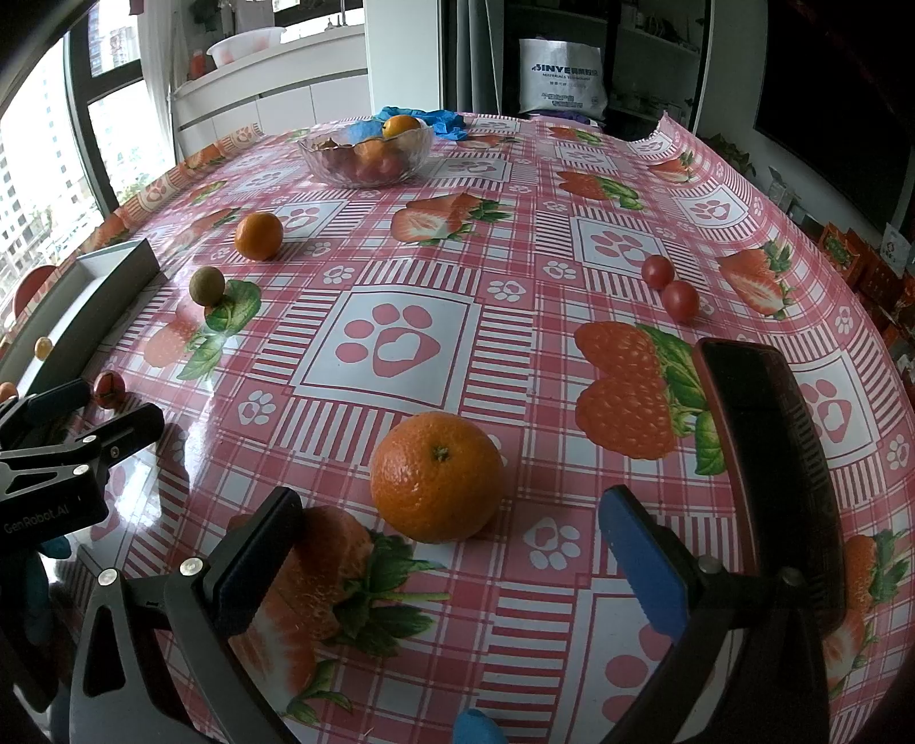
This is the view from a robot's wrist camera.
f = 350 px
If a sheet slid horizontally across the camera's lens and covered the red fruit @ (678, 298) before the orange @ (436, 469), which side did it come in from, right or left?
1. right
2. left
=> 1
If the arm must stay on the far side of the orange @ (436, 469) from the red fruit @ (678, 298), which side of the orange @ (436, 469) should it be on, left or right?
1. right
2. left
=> 2
